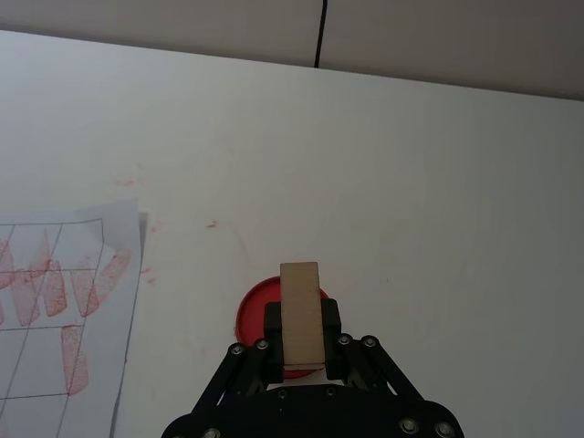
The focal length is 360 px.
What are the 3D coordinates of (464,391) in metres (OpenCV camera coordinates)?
(0.114, 0.115, 0.236)

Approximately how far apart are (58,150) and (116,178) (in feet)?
0.187

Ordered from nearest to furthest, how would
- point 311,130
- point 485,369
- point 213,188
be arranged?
point 485,369 → point 213,188 → point 311,130

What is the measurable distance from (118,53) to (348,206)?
290mm

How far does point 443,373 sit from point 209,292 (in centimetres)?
16.9

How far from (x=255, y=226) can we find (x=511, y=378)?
210mm

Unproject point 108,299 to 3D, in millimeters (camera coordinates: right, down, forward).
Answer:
(-125, 55, 240)

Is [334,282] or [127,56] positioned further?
[127,56]

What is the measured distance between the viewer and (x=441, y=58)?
1.322 ft

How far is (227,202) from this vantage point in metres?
0.291

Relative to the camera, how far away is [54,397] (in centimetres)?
20.9

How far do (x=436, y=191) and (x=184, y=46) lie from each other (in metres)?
0.316

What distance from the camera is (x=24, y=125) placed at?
1.001ft

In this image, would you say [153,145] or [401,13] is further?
[401,13]

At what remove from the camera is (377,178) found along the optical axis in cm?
32.0

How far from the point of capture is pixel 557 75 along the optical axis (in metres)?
0.409

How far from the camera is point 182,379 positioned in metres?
0.222

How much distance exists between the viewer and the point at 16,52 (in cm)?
35.2

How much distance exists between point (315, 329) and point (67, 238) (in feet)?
0.679

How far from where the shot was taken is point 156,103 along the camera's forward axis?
0.339 m

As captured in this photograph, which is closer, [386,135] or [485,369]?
[485,369]

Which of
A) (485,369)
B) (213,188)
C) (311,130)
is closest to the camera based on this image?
(485,369)

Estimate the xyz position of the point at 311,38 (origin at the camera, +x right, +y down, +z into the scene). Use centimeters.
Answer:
(2.0, -19.9, 39.4)
